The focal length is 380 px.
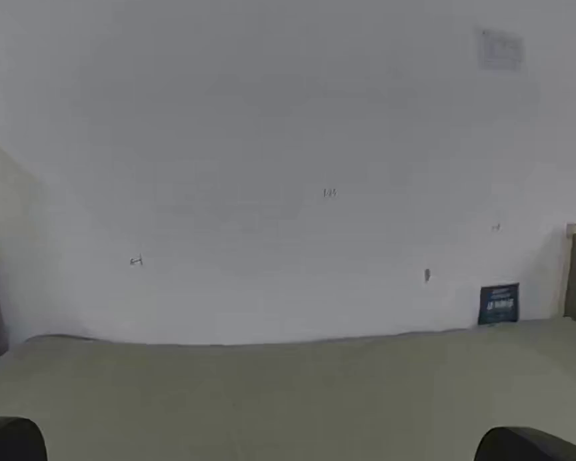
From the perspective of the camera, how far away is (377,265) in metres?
1.20

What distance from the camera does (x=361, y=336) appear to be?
1211mm

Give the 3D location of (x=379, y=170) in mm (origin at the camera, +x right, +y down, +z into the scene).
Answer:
(287, -190, 1166)

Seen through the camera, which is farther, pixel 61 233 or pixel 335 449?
pixel 61 233

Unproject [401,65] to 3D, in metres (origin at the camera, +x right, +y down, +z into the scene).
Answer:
(0.373, -0.539, 1.131)

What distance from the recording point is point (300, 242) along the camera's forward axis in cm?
118.3

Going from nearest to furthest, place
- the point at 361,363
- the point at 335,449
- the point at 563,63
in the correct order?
the point at 335,449, the point at 361,363, the point at 563,63

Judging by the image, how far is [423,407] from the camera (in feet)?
2.42

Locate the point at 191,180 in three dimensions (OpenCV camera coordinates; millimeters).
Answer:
(-300, -159, 1154)

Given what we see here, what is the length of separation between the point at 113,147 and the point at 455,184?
112.8cm

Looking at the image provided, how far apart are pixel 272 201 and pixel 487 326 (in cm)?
84.8

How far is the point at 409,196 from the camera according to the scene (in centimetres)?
117.8

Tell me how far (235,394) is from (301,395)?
0.16m

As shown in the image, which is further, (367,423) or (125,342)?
(125,342)

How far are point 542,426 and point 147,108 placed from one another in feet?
4.46

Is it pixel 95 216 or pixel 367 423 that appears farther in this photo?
pixel 95 216

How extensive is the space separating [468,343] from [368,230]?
472 millimetres

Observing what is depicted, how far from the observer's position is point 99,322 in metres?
1.20

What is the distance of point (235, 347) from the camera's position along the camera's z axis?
3.670 feet

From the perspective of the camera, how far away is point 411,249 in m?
1.20

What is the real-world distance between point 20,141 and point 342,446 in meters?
1.38

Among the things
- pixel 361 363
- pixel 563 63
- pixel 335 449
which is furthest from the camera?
pixel 563 63

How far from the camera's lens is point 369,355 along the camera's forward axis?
1.02 meters
